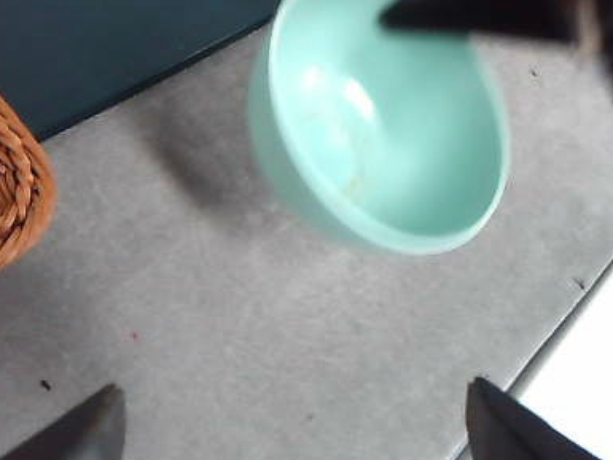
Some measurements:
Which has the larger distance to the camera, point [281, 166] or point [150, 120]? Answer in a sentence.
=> Point [150, 120] is the more distant one.
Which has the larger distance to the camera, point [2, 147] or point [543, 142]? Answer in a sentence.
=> Point [543, 142] is the more distant one.
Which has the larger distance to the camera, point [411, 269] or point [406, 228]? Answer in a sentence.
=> Point [411, 269] is the more distant one.
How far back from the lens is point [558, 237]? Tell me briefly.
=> Maybe 0.463m.
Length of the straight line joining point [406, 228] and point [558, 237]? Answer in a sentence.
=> My estimate is 0.161m.
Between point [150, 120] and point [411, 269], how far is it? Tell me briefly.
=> ~0.165m
